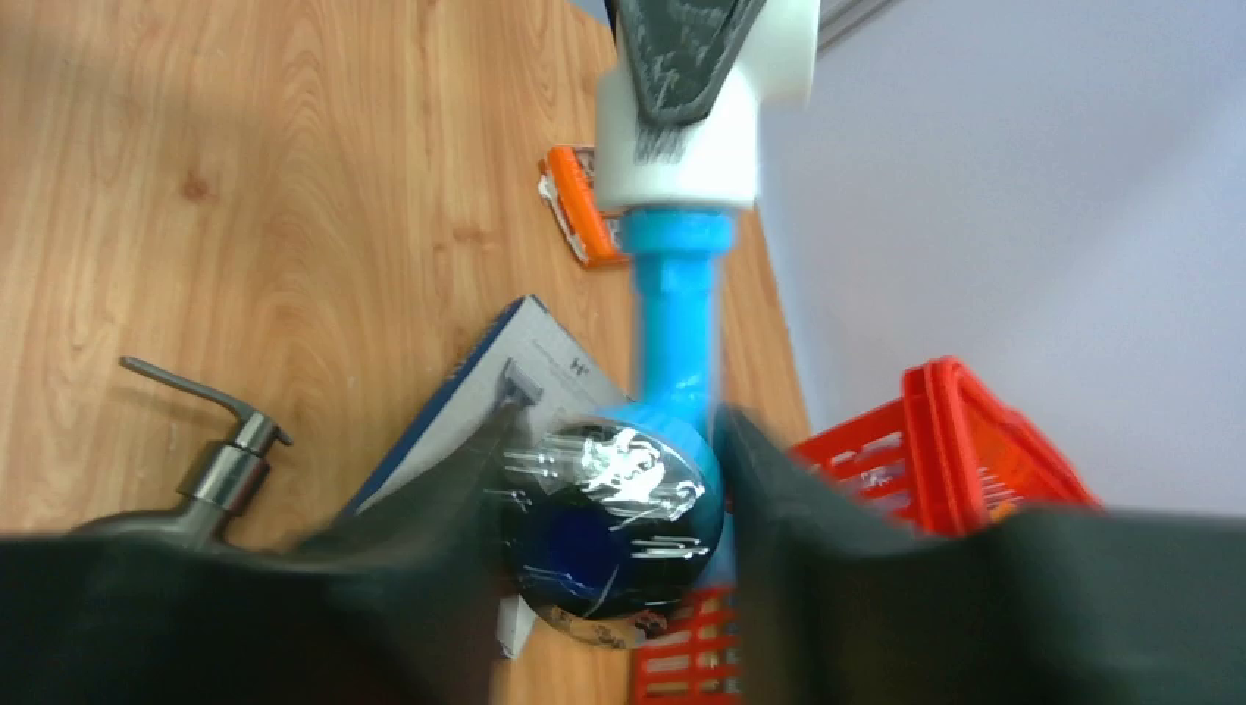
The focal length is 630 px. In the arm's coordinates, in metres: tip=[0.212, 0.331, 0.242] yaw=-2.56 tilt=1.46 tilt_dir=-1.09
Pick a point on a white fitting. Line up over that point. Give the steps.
White fitting: at (703, 172)
Where the gripper would land: (591, 425)
Gap right in the picture ≈ -0.016 m, ignoring height (the point only appears right of the landing spot because of the viewpoint)
Gap up in the picture ≈ 0.034 m
Picture right, in the arm's axes = (cos(yaw), sin(yaw)) = (cos(-2.56), sin(-2.56)) = (-0.836, -0.549)
Picture up, in the arm's axes = (-sin(yaw), cos(yaw)) = (0.549, -0.836)
Move = gap right × picture right + gap up × picture up = -0.016 × (-0.836, -0.549) + 0.034 × (0.549, -0.836) = (0.032, -0.020) m
Target = tip + move = (0.212, 0.331) + (0.032, -0.020) = (0.244, 0.311) m
Length of the move = √(0.032² + (-0.020)²) = 0.038 m
Already lined up (within 0.02 m)? 0.038 ≥ 0.02, so no
